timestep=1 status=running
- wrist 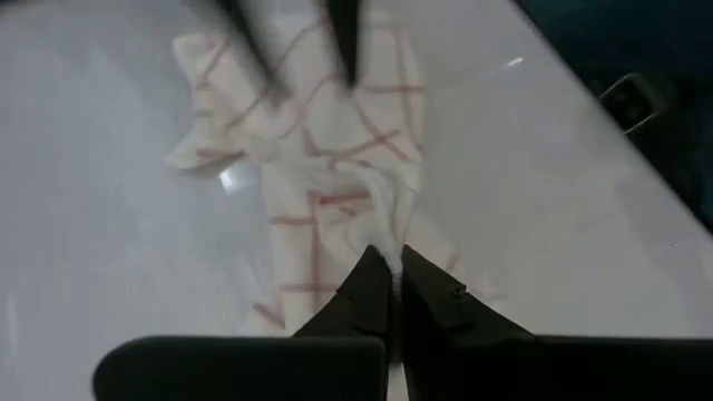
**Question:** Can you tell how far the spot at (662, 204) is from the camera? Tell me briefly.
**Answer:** I'd say 31.8 cm.

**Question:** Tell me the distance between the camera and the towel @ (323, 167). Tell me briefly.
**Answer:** Somewhere near 31.6 cm.

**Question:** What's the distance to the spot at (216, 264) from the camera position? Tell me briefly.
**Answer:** Approximately 29.8 cm.

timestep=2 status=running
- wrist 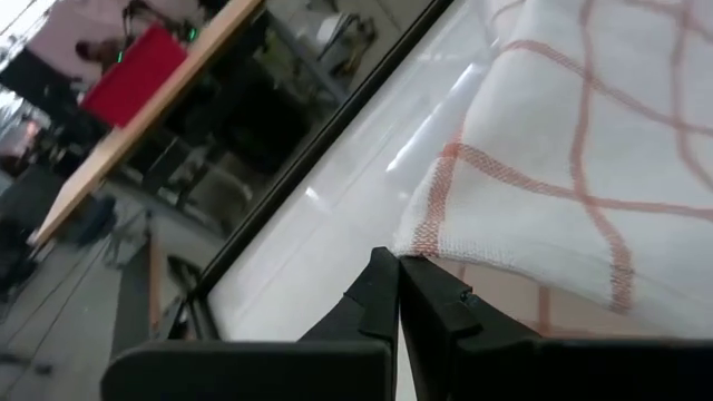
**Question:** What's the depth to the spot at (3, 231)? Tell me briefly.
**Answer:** Depth: 380.8 cm.

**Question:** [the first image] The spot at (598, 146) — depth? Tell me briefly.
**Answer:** Close to 33.8 cm.

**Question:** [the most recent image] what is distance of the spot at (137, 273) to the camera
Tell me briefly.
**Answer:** 320.9 cm.

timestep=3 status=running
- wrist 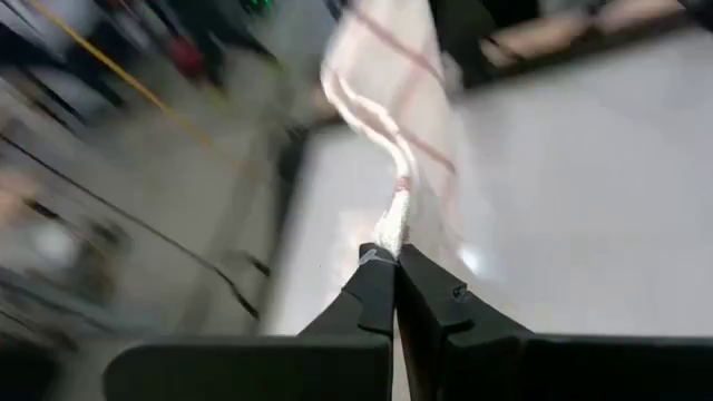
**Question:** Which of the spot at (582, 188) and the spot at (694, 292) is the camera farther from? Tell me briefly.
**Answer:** The spot at (582, 188) is further.

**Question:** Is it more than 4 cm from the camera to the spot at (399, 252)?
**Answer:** yes

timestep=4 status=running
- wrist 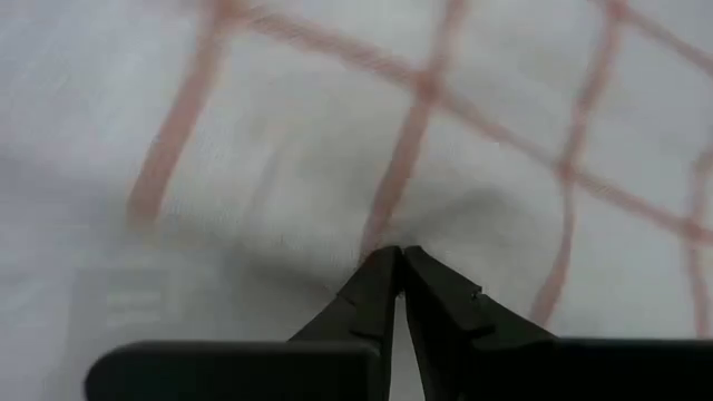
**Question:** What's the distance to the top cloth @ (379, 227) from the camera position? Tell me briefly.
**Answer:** The camera is 11.0 cm from the top cloth @ (379, 227).

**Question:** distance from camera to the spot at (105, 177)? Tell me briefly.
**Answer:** Its depth is about 9.0 cm.

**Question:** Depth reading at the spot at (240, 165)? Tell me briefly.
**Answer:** Looks like 9.9 cm.

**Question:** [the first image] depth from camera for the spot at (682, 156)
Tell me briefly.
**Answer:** Roughly 31.8 cm.

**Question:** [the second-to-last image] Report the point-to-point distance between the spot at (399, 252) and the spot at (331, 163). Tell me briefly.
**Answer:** roughly 73.4 cm

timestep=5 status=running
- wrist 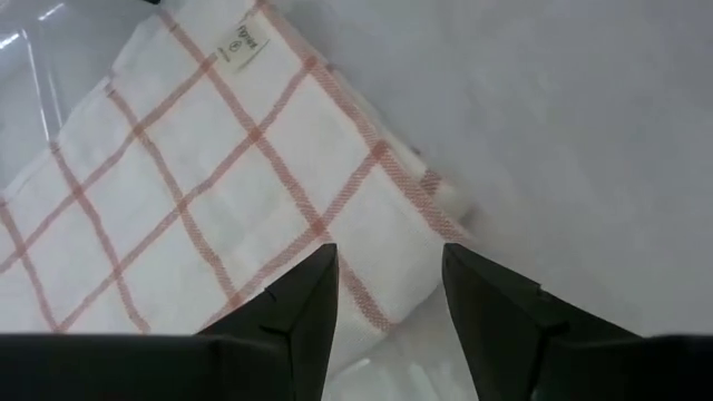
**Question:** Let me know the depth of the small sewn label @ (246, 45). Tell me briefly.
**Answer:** Roughly 20.4 cm.

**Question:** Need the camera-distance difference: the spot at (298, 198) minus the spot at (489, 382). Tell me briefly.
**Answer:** Around 10.1 cm deeper.

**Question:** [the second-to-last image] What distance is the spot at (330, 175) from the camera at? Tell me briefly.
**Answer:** Approximately 10.7 cm.

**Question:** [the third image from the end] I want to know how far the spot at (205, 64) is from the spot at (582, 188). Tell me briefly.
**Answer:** My estimate is 388.9 cm.

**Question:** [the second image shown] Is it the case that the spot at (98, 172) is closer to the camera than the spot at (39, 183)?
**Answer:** yes

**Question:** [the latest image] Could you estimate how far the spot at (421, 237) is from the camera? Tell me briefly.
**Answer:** Estimated at 15.5 cm.

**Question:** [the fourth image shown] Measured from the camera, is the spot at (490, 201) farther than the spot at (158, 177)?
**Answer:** yes

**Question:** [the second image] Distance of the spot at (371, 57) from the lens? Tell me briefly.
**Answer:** Somewhere near 281.5 cm.

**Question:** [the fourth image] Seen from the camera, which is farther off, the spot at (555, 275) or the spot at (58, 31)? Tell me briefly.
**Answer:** Probably the spot at (555, 275).

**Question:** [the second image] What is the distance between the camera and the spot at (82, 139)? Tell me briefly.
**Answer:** Roughly 312.9 cm from the viewpoint.

